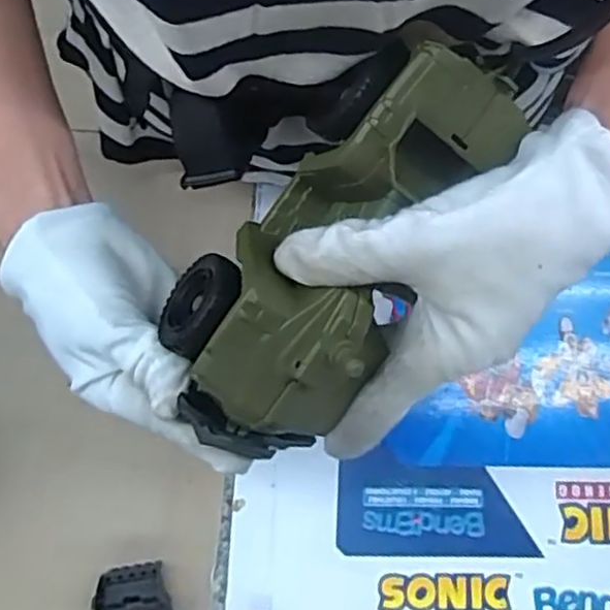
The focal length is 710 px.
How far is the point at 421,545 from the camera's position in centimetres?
49.4

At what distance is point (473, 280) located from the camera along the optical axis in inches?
10.60

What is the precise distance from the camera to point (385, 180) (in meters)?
0.28

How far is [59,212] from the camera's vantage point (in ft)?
1.16

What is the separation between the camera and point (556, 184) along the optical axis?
0.26 meters

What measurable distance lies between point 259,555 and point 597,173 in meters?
0.35

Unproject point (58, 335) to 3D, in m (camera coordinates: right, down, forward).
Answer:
(-0.109, 0.009, 0.345)

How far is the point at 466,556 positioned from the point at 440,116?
32.4 centimetres

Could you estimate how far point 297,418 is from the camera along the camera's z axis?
319mm

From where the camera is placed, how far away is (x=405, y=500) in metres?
0.50

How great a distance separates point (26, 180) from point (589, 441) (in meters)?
0.39

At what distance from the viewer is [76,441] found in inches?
20.47

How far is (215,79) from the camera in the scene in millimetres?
305

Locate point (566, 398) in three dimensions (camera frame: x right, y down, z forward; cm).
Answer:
(18.5, 6.1, 49.7)

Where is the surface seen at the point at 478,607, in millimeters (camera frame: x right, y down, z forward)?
(115, 185, 486)
